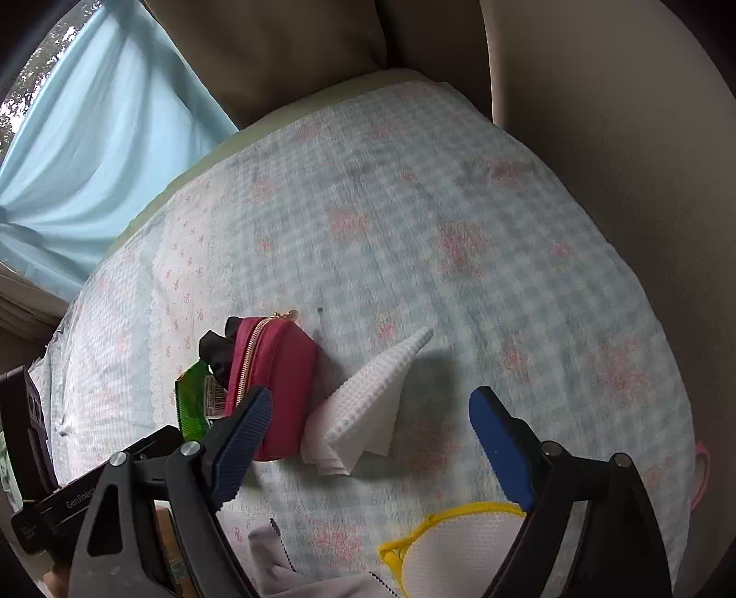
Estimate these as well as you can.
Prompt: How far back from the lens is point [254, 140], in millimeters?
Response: Somewhere near 397 millimeters.

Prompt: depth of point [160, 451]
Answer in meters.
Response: Looks like 0.132 meters.

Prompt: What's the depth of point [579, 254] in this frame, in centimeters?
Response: Roughly 18.2 centimeters from the viewpoint.

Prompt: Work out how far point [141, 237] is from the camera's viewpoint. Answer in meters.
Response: 0.432 meters, roughly.

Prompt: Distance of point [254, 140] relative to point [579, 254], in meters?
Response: Around 0.502 meters.

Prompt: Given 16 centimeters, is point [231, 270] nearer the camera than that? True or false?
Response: False

